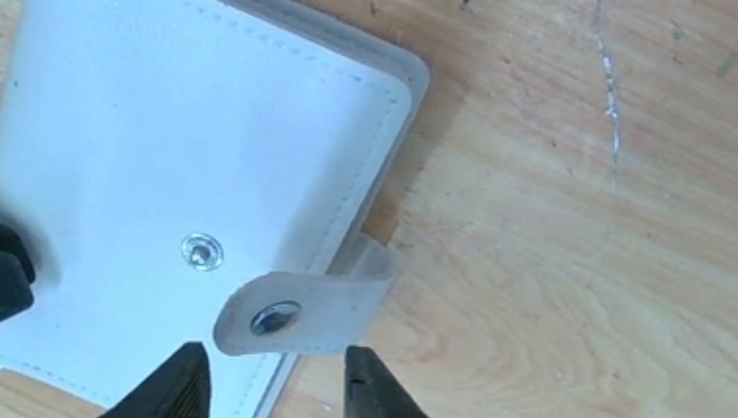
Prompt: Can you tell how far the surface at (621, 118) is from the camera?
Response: ~17.2 centimeters

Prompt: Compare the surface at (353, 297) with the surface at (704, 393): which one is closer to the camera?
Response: The surface at (353, 297)

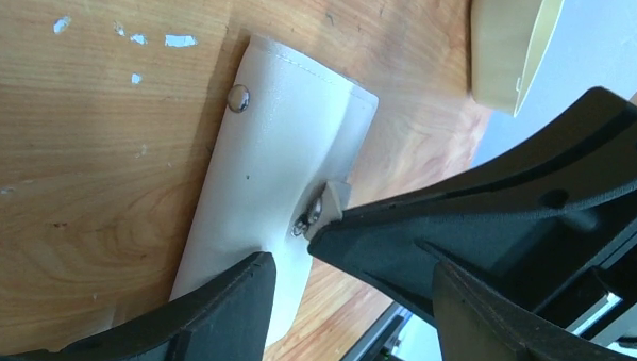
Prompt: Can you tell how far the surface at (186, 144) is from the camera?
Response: ~11.4 centimeters

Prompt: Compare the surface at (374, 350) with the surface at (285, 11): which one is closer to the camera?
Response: The surface at (285, 11)

